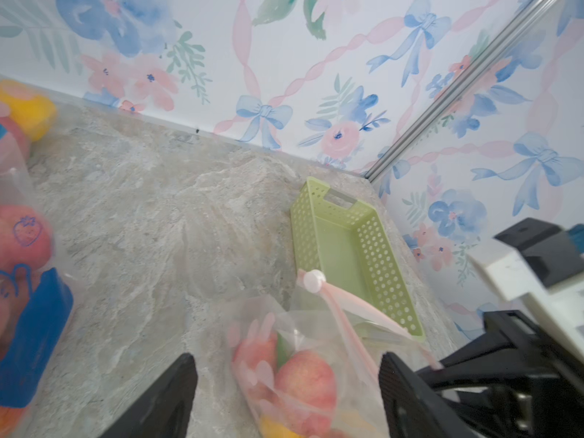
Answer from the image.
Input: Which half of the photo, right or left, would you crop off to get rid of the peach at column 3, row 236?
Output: left
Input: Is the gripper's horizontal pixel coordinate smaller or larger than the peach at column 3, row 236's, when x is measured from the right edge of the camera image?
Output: smaller
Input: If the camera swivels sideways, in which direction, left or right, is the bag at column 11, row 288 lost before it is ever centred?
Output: right
